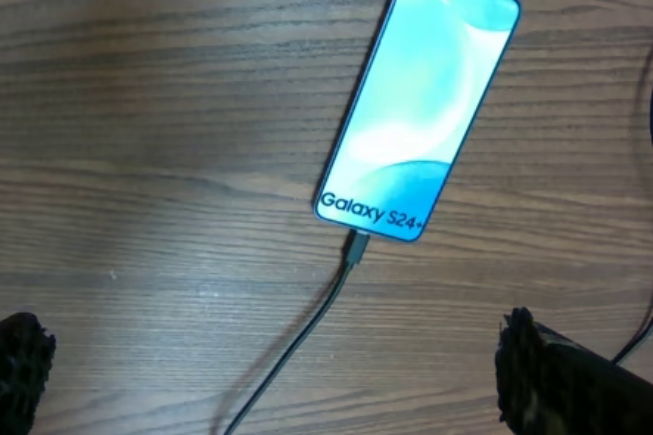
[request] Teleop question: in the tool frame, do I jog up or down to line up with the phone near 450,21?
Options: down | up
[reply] up
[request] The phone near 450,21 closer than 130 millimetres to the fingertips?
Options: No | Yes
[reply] No
